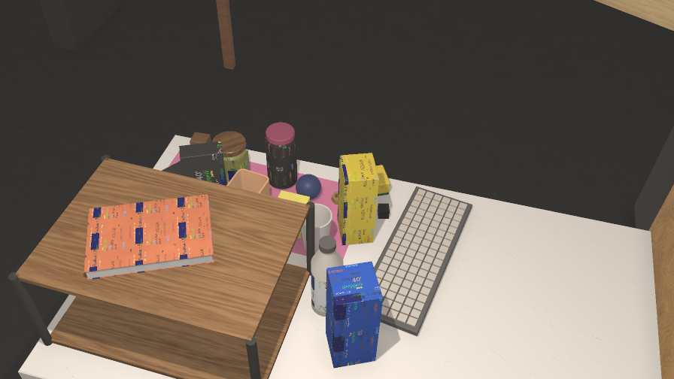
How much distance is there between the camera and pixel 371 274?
1107 millimetres

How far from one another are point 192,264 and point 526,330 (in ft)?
2.061

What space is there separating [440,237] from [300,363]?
1.318 ft

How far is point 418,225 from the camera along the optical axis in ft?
4.663

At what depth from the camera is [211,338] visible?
122.9cm

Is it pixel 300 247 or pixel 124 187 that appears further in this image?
pixel 300 247

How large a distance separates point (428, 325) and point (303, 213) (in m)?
0.323

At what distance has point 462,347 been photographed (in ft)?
4.067

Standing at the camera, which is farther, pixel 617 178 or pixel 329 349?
pixel 617 178

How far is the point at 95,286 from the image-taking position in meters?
1.075

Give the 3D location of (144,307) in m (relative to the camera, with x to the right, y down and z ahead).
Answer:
(-0.299, 0.184, 1.049)

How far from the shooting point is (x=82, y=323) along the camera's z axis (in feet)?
4.086

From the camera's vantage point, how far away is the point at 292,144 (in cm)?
142.3

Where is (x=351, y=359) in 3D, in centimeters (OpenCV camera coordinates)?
(2.6, 30.1, 119.5)

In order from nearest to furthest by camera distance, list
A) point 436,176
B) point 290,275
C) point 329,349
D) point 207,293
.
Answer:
1. point 207,293
2. point 329,349
3. point 290,275
4. point 436,176

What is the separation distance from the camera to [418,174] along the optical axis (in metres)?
2.651

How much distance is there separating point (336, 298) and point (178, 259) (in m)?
0.264

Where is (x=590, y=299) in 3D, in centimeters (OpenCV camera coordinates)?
(49.4, 21.5, 131.9)

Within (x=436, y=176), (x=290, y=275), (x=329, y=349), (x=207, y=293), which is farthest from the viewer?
(x=436, y=176)

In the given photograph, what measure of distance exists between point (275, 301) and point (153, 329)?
0.229m

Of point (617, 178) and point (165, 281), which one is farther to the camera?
point (617, 178)

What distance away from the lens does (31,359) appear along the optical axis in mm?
1204

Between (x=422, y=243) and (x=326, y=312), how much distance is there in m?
0.294
